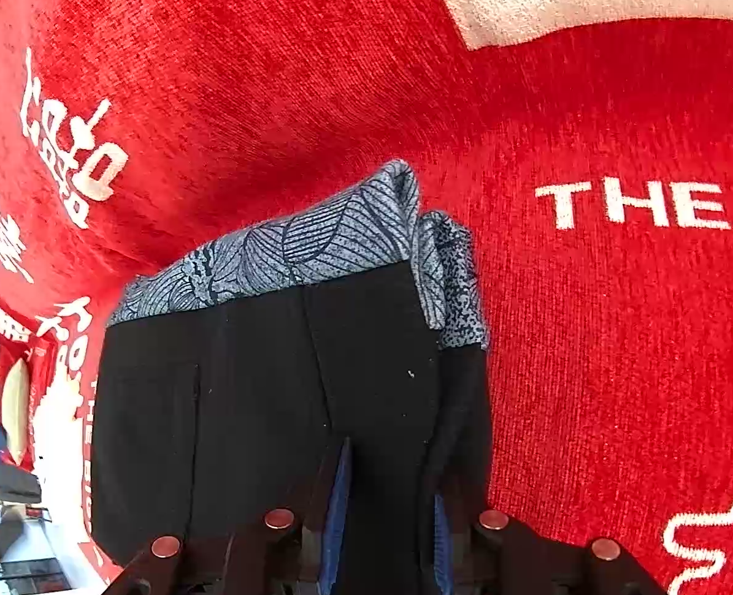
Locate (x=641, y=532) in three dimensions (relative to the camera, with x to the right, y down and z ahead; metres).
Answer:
(0.099, 0.080, 0.088)

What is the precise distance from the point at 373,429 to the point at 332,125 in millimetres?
148

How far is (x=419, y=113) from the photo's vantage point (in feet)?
0.568

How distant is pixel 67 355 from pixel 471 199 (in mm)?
795

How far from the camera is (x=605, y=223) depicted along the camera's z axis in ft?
0.448

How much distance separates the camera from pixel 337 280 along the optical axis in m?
0.132

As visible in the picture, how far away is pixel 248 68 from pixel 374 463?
171 millimetres

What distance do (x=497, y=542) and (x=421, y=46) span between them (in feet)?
0.541

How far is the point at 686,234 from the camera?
11.5 centimetres

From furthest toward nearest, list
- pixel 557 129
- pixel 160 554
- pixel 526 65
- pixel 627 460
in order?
pixel 557 129 → pixel 526 65 → pixel 627 460 → pixel 160 554

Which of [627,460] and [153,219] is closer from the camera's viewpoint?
[627,460]

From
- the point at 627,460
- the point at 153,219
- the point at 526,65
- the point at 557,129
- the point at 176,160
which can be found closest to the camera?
the point at 627,460

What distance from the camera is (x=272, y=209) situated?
269 mm

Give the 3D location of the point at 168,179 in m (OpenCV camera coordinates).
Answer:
(-0.132, -0.083, 0.221)

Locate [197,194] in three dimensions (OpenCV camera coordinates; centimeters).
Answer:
(-11.7, -7.5, 23.8)

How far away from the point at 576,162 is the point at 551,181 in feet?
0.057

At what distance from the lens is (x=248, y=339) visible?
153mm

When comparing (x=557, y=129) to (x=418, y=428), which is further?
(x=557, y=129)

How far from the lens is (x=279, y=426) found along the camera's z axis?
13.5 centimetres

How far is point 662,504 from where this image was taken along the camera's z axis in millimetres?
88

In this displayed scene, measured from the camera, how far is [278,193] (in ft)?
0.829

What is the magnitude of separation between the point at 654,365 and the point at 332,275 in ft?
0.409

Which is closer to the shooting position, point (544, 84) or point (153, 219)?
point (544, 84)
